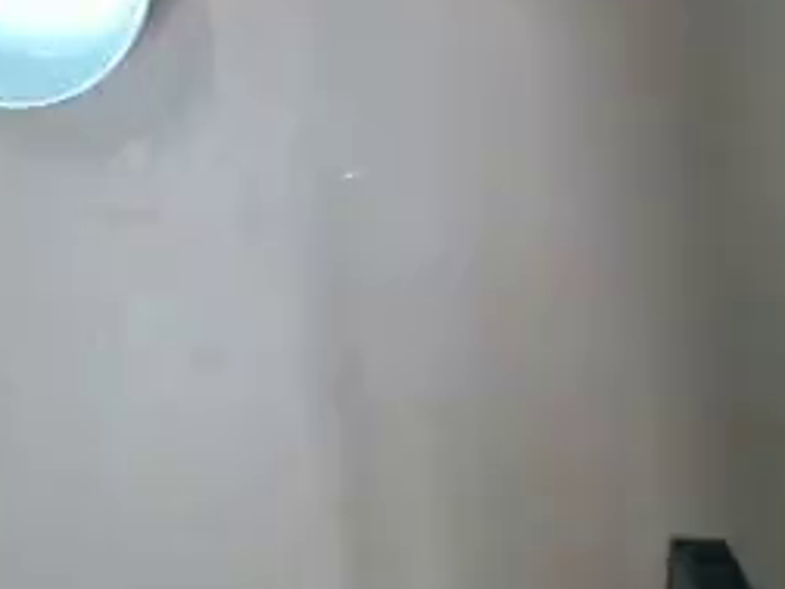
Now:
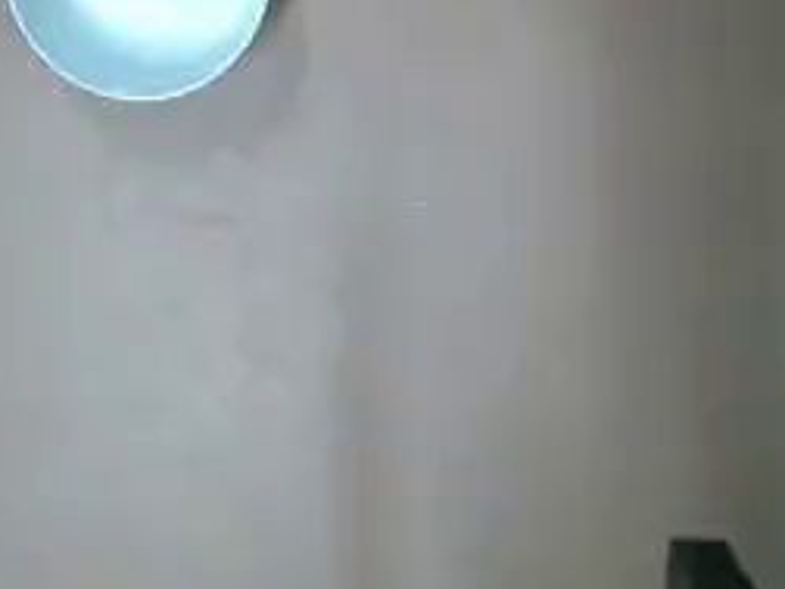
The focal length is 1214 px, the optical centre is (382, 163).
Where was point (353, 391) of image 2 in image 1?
[301, 378]
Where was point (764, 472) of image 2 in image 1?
[740, 415]
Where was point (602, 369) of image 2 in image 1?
[559, 328]
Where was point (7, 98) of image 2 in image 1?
out of view
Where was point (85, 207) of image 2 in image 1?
out of view
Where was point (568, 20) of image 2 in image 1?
out of view
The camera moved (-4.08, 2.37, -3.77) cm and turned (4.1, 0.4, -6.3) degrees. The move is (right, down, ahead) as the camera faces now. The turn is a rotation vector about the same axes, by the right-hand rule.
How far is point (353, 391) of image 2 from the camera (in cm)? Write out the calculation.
Match in image 1: (301, 378)
Lens distortion: small
Corrected for the turn = (301, 378) rotated by (-4.1, -0.4, 6.3) degrees = (263, 458)
Disparity in x = 263 - 353 = -90 px
Pixels from centre = 263 - 382 = -119 px
Depth = (focal length * move right - pixels from centre * move ahead) / disparity = (1214 * (-4.08) - (-119) * (-3.77)) / (-90) = (-4953.12 - 448.63) / (-90) = -5401.75 / (-90) = 60.0 cm
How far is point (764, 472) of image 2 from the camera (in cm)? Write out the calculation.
Match in image 1: (740, 415)
Lens distortion: small
Corrected for the turn = (740, 415) rotated by (-4.1, -0.4, 6.3) degrees = (702, 545)
Disparity in y = 545 - 472 = 73 px
Pixels from centre = 545 - 163 = 382 px
Depth = (focal length * move down - pixels from centre * move ahead) / disparity = (1214 * 2.37 - 382 * (-3.77)) / 73 = (2877.18 - (-1440.14)) / 73 = 4317.32 / 73 = 59.1 cm
